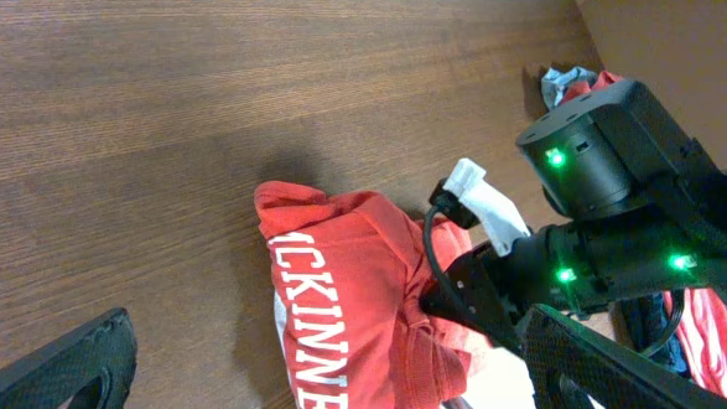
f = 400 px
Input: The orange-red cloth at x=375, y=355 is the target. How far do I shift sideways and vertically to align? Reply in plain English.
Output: 4.0 cm right and 21.9 cm down should do it.
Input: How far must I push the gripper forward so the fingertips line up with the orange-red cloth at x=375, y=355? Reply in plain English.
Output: Around 18.4 cm forward.
